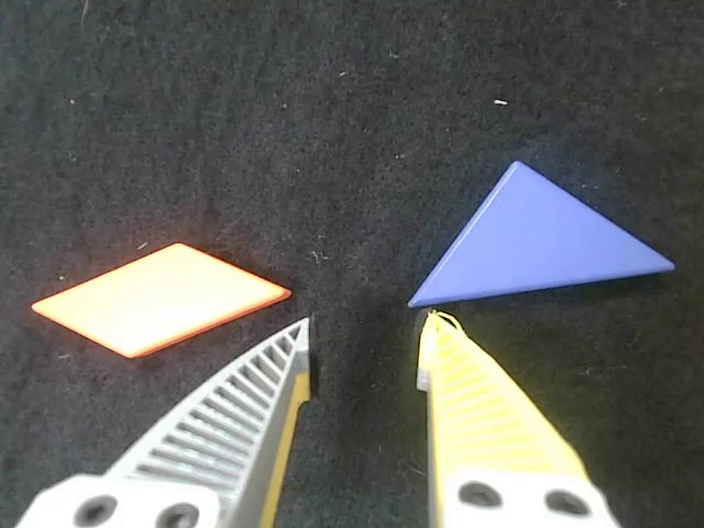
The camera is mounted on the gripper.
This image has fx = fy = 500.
Q: How far does the camera sit from point (361,359)?
A) 94 millimeters
B) 145 millimeters
A: B
Q: As seen in the photo, which lies farther from the camera: point (43,46) or point (532,430)?
A) point (532,430)
B) point (43,46)
A: B
Q: please estimate depth for point (244,50)
A) 43 millimeters
B) 67 millimeters
C) 103 millimeters
D) 159 millimeters
A: D
